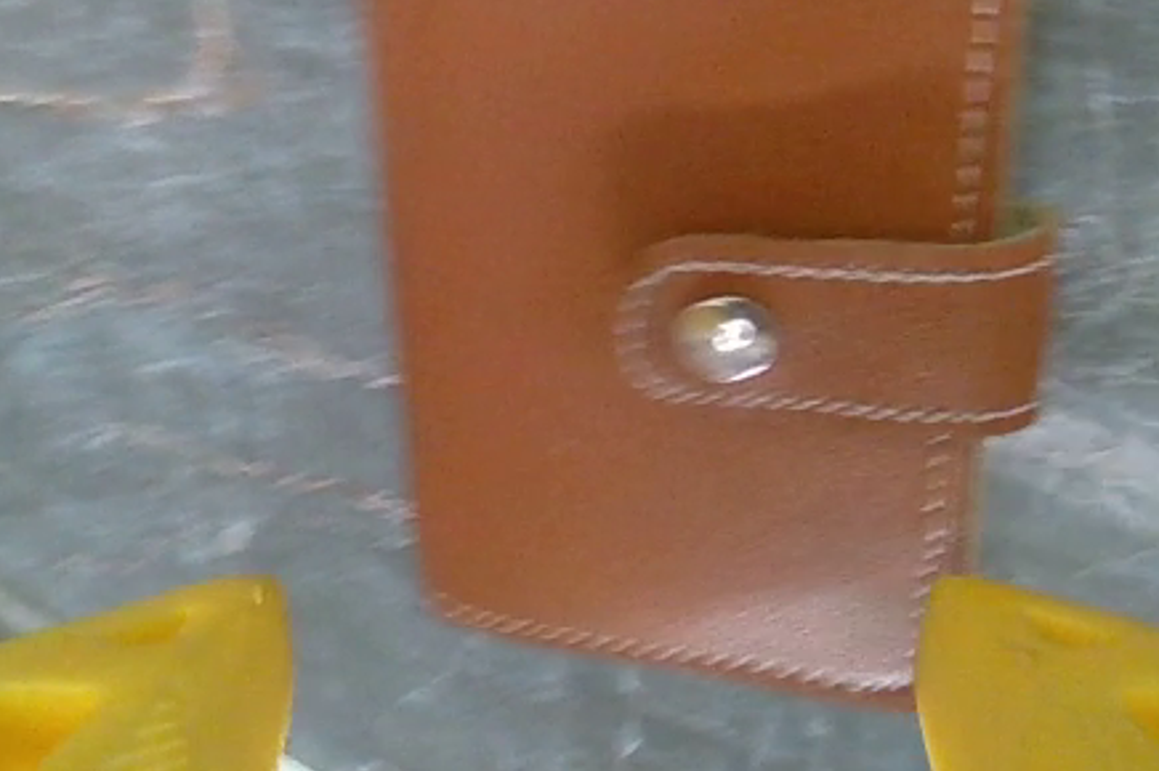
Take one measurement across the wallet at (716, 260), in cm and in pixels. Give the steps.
Physical size ≈ 7.7 cm
Edge pixels: (395, 277), (1053, 243)
Size in pixels = √((1053 - 395)² + (277 - 243)²) = 659 px
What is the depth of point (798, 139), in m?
0.105
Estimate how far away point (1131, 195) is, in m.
0.112
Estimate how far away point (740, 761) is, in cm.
15.6
